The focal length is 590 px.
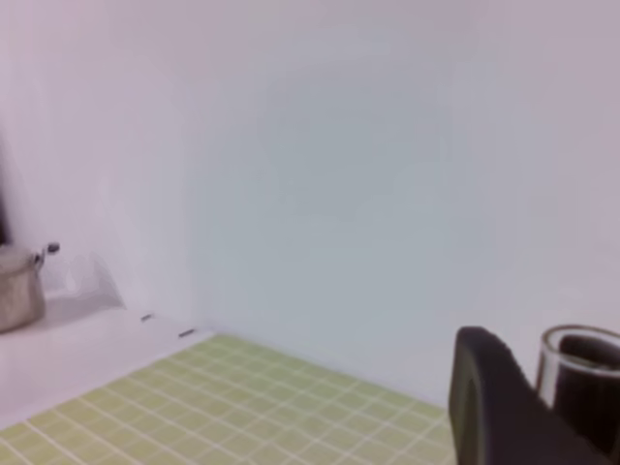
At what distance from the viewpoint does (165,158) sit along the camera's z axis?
105.4 cm

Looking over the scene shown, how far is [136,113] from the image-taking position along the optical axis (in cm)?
108.3

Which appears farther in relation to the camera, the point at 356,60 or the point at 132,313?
the point at 132,313

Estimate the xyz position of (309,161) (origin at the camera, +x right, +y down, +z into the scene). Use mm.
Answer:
(13, -122, 816)

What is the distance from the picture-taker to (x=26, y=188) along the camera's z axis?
1.506 metres

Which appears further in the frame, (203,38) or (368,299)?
(203,38)

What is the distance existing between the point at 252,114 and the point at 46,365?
1.806 feet

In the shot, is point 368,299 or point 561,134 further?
point 368,299

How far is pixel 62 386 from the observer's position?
918 mm

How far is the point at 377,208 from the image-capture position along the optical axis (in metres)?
0.756

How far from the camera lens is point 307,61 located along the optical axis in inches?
30.63

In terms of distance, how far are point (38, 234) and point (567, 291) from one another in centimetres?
131.4

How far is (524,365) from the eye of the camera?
67.0 cm

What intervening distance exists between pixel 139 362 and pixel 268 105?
466 mm

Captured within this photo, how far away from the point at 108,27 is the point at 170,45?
0.191 m

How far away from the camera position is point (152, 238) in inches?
45.38

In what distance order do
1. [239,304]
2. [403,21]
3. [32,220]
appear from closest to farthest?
[403,21], [239,304], [32,220]

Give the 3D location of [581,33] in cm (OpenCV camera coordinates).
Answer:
(26.1, -20.0, 55.0)

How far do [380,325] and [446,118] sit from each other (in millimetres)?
292

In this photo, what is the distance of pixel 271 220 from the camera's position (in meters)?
0.900

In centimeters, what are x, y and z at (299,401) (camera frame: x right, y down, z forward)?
(0.0, 20.5, 79.3)

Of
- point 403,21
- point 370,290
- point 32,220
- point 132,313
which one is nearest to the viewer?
point 403,21

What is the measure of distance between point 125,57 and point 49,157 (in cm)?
42.8
